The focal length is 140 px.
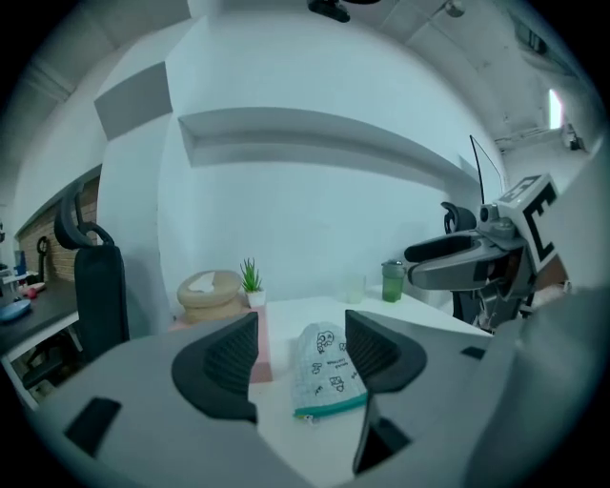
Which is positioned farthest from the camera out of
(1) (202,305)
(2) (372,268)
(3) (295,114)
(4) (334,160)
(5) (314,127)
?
(2) (372,268)

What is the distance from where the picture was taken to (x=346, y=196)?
2.110 feet

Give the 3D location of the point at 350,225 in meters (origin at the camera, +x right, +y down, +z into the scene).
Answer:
(0.215, -0.083, 0.660)

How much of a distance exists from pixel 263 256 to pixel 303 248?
174mm

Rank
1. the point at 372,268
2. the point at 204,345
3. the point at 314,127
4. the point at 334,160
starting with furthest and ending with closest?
the point at 372,268 → the point at 334,160 → the point at 314,127 → the point at 204,345

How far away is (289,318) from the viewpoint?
16.35 inches

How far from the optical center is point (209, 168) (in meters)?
0.501

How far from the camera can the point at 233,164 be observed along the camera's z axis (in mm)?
523

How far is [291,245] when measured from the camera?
1.992ft

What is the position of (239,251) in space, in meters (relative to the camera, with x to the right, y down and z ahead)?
(-0.267, 0.034, 0.562)

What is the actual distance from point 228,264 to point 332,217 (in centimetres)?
49.3

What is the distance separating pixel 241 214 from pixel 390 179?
0.781 meters

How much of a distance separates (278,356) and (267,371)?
0.064 m

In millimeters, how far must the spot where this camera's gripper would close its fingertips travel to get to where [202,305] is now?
265

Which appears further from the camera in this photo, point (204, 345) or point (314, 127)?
point (314, 127)

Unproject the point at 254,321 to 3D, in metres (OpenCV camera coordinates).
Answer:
(-0.032, 0.051, 0.084)

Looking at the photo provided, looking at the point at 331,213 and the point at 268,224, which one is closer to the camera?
the point at 268,224

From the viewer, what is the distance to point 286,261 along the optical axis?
1.995 feet

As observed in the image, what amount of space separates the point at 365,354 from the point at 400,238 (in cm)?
85.6

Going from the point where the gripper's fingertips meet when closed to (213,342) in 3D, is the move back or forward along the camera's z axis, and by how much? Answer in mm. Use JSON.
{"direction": "back", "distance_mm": 61}

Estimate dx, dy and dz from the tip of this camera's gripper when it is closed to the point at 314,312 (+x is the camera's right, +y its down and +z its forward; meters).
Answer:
(0.023, 0.177, 0.338)

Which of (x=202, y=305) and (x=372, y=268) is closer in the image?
(x=202, y=305)

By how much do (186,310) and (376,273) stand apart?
796 millimetres

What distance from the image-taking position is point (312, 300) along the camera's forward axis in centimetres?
53.1

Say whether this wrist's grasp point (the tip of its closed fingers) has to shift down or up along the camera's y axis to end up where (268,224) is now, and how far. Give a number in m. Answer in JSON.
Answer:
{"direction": "up", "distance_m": 0.129}

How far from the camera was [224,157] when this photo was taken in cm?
51.0

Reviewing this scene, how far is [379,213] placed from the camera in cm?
69.2
